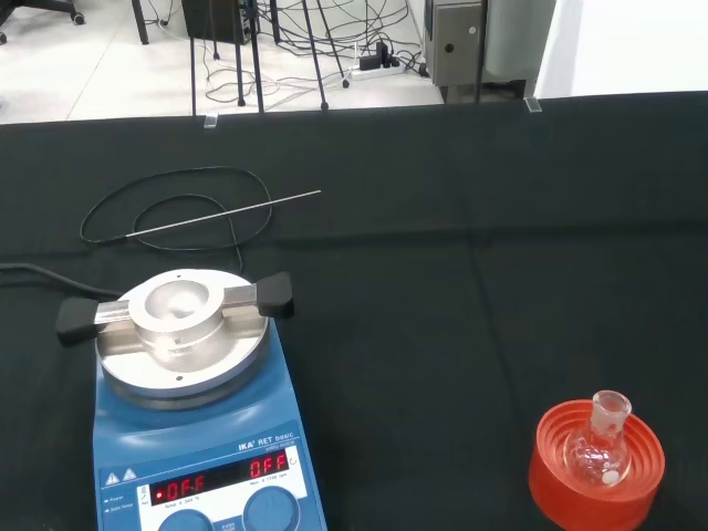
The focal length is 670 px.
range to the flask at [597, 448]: 50.6 centimeters
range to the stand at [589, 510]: 49.5 centimeters
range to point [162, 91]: 271.0 centimeters
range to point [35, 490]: 55.8 centimeters
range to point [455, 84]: 248.7 centimeters
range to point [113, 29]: 321.6 centimeters
